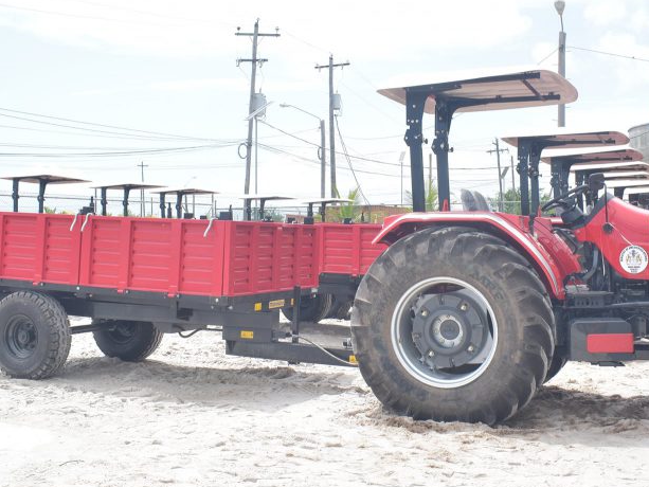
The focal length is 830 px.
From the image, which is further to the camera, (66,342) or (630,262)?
(66,342)

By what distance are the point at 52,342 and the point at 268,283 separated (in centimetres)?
203

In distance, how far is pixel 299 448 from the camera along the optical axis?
17.4ft

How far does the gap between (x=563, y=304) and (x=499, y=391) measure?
0.87 metres

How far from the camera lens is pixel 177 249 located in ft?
24.2

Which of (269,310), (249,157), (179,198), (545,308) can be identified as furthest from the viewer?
(249,157)

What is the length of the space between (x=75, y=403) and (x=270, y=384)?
171cm

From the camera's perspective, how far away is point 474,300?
5918 millimetres

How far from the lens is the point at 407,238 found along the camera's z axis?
240 inches

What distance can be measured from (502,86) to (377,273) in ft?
5.60

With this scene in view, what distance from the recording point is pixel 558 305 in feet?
19.8

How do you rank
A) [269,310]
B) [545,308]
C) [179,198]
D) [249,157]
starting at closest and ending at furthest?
[545,308]
[269,310]
[179,198]
[249,157]

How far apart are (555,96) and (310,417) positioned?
3.14m

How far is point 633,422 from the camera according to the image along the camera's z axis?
5880 millimetres

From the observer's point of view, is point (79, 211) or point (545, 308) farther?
point (79, 211)

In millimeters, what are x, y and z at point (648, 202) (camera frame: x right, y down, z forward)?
(4050, -508, 10285)

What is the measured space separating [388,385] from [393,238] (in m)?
1.16

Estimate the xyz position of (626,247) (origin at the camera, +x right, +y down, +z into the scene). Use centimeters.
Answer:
(220, 3, 601)

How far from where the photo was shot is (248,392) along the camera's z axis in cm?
740

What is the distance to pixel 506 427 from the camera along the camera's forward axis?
18.9 feet

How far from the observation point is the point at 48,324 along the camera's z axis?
777 centimetres

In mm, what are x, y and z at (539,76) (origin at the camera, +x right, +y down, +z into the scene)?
(1527, -1184, 5831)

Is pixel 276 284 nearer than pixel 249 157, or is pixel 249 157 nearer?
pixel 276 284
